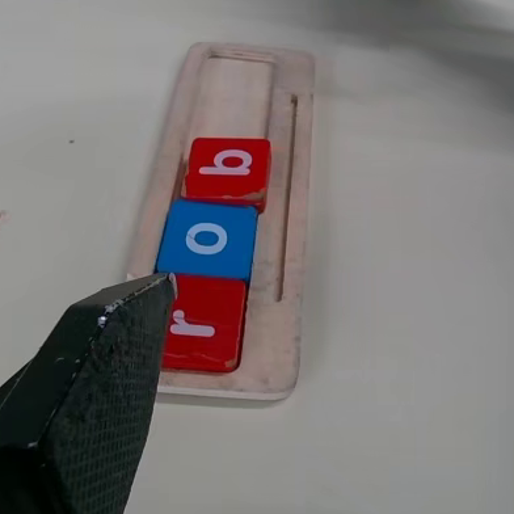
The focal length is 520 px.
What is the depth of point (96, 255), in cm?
17.3
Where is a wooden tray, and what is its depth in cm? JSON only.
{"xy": [236, 91], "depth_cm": 22.3}
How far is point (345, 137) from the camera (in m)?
0.222
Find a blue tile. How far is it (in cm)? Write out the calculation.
Position in the image: (210, 237)
Opposite edges: (164, 235), (253, 244)
Size in the image = √((253 - 164)² + (244 - 235)²) = 89 px
True size ≈ 3.0 cm
Depth = focal length × true size / size in the image = 520 × 3.0 / 89 = 17.5 cm
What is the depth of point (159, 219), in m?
0.183
